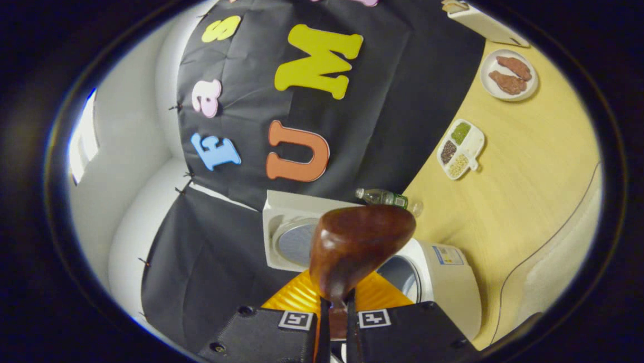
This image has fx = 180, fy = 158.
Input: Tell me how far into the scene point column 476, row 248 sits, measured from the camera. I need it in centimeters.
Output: 24.2 cm.
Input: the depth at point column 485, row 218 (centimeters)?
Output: 24.5 cm.
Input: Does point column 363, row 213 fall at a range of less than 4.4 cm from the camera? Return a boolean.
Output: False
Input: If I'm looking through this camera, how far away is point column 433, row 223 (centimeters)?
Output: 43.7 cm.
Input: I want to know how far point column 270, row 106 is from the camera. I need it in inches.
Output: 27.1 in.
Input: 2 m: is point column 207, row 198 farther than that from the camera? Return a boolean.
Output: False
